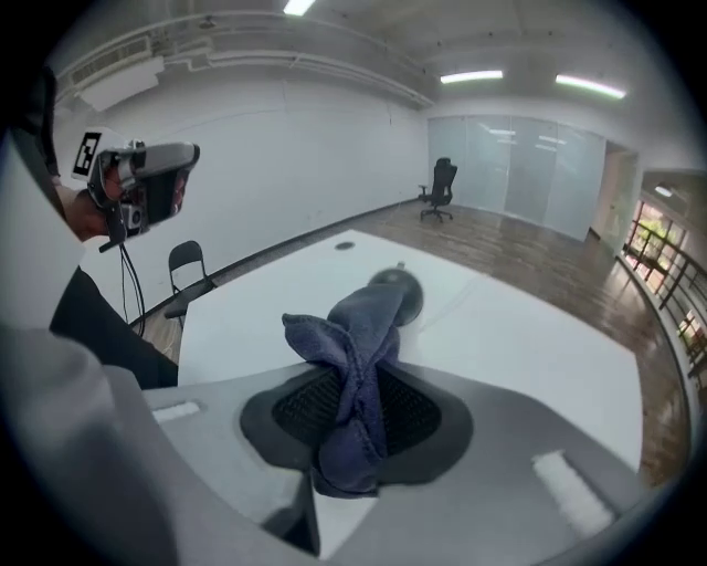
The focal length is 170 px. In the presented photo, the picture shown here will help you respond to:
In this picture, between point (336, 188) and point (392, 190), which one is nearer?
point (336, 188)

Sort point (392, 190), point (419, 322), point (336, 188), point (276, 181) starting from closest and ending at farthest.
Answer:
point (419, 322) < point (276, 181) < point (336, 188) < point (392, 190)

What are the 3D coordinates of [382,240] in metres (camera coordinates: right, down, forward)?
(0.075, -0.124, 0.520)

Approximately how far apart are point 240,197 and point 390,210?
2960mm

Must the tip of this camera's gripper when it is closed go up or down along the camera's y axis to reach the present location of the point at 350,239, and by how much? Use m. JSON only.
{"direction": "up", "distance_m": 0.189}

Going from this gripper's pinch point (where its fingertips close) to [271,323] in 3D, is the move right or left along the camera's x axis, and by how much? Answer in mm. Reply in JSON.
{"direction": "left", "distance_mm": 161}

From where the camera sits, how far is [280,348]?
0.25 metres

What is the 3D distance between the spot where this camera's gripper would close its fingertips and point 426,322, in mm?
195

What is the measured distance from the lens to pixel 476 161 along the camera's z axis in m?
2.89

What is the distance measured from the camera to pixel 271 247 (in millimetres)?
2513

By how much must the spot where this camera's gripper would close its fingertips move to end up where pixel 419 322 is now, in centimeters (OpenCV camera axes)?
(10.6, 1.7, 15.5)

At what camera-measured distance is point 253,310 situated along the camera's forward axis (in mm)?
325

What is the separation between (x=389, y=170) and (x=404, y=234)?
6.396ft

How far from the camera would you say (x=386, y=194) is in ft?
11.66

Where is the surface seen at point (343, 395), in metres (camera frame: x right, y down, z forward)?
(-0.010, 0.073, 0.093)

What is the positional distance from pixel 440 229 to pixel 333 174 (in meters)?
2.04

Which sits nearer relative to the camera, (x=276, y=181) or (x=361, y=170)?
(x=276, y=181)

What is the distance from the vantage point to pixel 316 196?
2627mm

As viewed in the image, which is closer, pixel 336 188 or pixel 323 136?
pixel 323 136

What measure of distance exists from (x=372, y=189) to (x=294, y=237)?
1.91m

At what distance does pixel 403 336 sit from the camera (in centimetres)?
24.4

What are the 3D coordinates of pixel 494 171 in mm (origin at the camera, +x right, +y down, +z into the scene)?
(2984, -2375, 2705)

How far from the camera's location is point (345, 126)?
7.563ft

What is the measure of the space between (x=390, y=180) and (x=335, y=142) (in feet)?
5.16

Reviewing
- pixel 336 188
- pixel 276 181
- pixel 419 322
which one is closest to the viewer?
pixel 419 322

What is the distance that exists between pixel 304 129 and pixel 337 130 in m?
0.60

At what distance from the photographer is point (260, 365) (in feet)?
0.73
